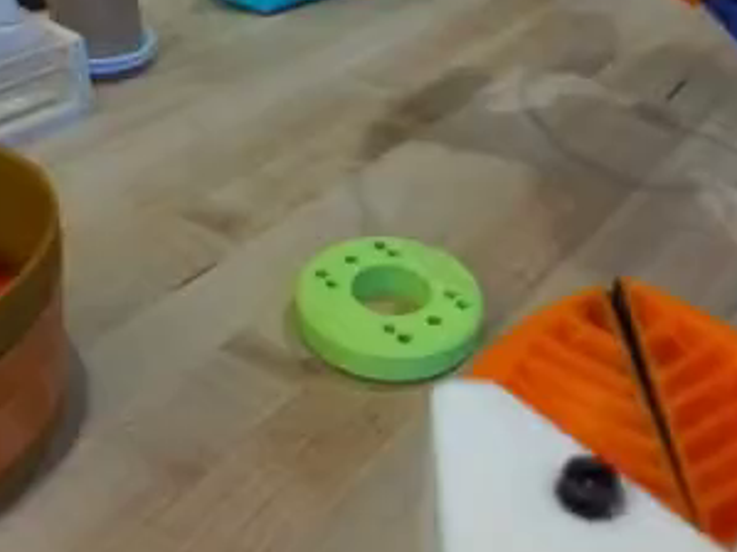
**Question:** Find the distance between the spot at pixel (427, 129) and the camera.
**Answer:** 23 in.

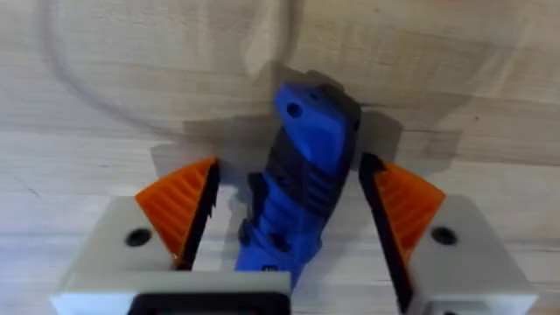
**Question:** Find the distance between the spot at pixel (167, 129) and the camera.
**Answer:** 7 in.

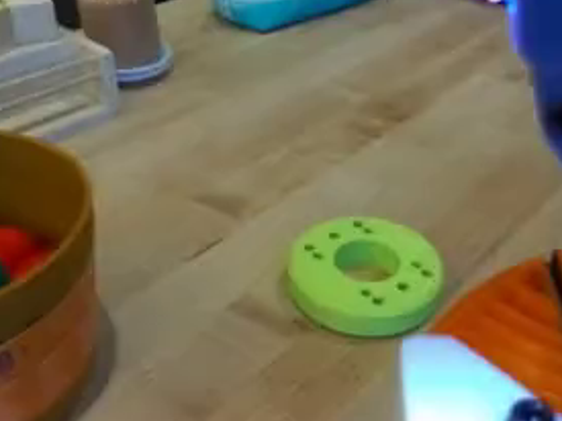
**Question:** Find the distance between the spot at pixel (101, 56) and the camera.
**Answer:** 22 in.

